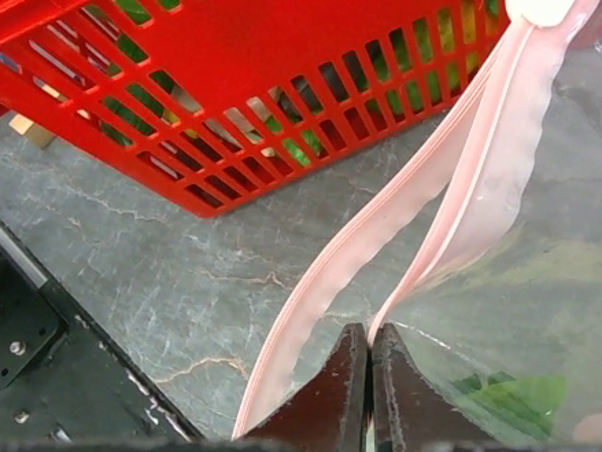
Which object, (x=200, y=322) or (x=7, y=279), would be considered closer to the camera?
(x=200, y=322)

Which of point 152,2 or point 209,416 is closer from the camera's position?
point 152,2

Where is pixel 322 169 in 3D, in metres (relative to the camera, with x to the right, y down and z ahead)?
(0.018, -0.042, 0.455)

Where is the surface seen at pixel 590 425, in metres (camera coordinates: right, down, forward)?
(0.163, 0.112, 0.309)

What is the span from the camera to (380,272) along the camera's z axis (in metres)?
0.400

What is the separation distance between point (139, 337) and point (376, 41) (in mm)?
268

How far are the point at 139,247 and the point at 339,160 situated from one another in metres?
0.173

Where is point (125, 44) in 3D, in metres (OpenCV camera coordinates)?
(-0.085, -0.088, 0.311)

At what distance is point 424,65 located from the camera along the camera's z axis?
0.376m

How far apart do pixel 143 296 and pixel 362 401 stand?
0.386m

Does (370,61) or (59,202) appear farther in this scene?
(59,202)

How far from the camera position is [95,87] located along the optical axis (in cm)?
31.7

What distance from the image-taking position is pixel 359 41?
34.0cm

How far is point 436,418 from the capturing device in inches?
3.27

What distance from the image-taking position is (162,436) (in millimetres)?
406

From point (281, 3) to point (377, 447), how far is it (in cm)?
26.8

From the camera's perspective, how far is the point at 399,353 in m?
0.116

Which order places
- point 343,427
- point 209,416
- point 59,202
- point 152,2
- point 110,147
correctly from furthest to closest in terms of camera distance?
point 59,202 > point 209,416 > point 110,147 > point 152,2 > point 343,427

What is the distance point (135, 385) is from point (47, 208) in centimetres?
19.7

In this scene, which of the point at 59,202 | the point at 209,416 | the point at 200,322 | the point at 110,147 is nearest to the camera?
the point at 110,147

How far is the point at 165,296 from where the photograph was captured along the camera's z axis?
0.457 metres

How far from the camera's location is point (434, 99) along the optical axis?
41.5 cm

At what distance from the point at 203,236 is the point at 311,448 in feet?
1.320
